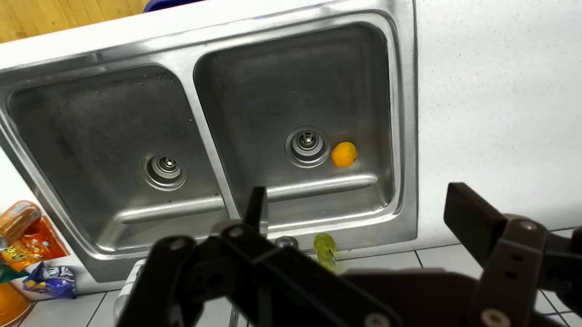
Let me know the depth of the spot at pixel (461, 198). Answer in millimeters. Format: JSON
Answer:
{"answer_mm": 144}
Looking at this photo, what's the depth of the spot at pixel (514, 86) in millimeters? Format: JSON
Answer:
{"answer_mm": 637}
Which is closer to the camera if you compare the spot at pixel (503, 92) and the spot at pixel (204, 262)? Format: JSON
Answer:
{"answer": "spot at pixel (204, 262)"}
